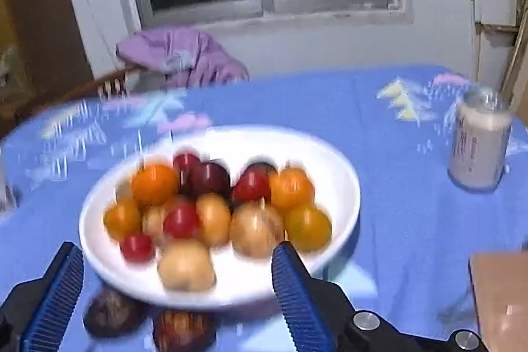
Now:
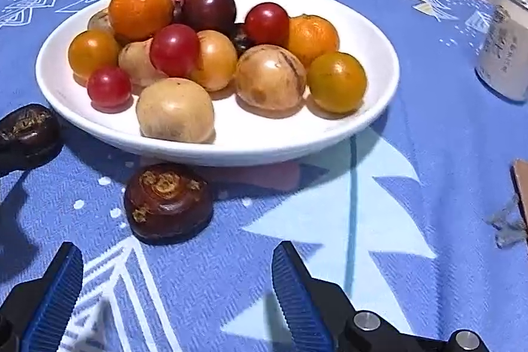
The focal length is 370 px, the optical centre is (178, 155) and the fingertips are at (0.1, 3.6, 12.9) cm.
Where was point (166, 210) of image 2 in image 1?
[181, 339]
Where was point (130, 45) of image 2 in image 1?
[149, 212]
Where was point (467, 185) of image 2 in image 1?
[423, 288]
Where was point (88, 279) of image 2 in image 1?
out of view
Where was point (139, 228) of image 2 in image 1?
out of view
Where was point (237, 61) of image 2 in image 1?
[230, 222]
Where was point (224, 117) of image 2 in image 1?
[222, 267]
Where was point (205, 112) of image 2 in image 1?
[206, 270]
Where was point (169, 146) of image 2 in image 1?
[181, 298]
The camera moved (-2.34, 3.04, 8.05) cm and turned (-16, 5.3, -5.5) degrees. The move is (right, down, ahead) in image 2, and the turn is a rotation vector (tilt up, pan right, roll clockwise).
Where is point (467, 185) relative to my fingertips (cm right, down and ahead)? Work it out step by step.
Same point in image 1: (423, 288)
Lens distortion: too large to triangulate
Depth by eye ≈ 17.4 cm
Right of the camera ≈ 17.6 cm
Down from the camera ≈ 1.8 cm
From the fingertips = (right, down, depth) - fingertips = (17.6, 1.8, 17.4) - (0.1, 3.6, 12.9) = (17.5, -1.8, 4.5) cm
If I closed now, would that point be between the fingertips? no
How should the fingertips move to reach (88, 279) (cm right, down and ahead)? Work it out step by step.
Same point in image 1: out of view, so can't triangulate
Depth by eye ≈ 16.2 cm
Right of the camera ≈ -4.2 cm
Down from the camera ≈ 5.8 cm
From the fingertips = (right, down, depth) - fingertips = (-4.2, 5.8, 16.2) - (0.1, 3.6, 12.9) = (-4.3, 2.2, 3.3) cm
If I closed now, would that point be between the fingertips? no
